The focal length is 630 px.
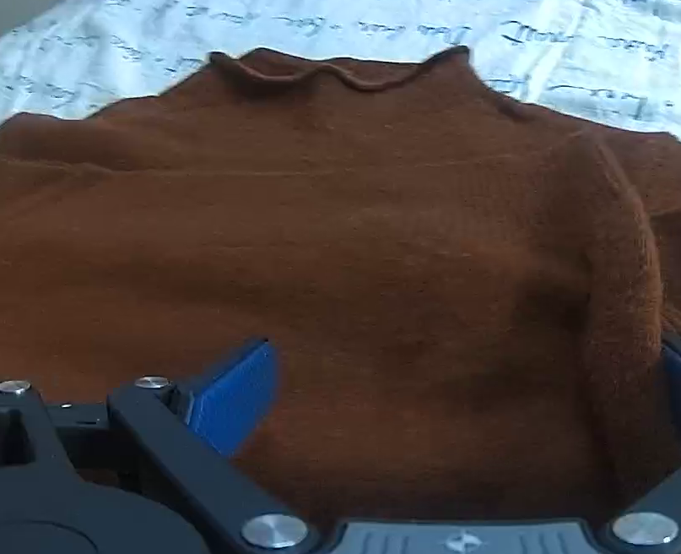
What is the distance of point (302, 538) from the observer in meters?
0.062

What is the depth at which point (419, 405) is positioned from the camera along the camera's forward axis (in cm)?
17.0

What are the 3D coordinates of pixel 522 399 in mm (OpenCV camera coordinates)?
(47, 33, 161)

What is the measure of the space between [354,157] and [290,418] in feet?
0.465

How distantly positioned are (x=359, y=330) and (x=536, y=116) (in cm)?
14.8

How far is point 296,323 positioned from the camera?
202mm

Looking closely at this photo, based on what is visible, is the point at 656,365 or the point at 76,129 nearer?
the point at 656,365

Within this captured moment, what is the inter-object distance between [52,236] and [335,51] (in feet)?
0.700

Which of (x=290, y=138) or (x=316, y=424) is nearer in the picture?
(x=316, y=424)

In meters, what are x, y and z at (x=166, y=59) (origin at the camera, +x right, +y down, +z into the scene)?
(-0.128, -0.149, 0.420)

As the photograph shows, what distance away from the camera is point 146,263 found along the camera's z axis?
0.236 m

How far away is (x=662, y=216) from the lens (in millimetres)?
199

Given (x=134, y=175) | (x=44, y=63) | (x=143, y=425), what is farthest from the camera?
(x=44, y=63)

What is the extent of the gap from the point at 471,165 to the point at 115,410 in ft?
0.648

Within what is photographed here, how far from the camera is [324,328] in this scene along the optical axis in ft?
0.648

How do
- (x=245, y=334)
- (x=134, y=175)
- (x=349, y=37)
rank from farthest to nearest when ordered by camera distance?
1. (x=349, y=37)
2. (x=134, y=175)
3. (x=245, y=334)

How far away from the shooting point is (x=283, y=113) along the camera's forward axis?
0.321m

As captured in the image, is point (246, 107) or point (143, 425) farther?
point (246, 107)

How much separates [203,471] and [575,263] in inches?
5.69

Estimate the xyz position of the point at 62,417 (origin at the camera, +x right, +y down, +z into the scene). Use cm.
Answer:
(-4.6, 2.3, 9.4)

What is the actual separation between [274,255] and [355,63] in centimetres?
17.1

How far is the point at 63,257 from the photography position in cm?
24.9

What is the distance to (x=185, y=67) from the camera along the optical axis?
0.405 m
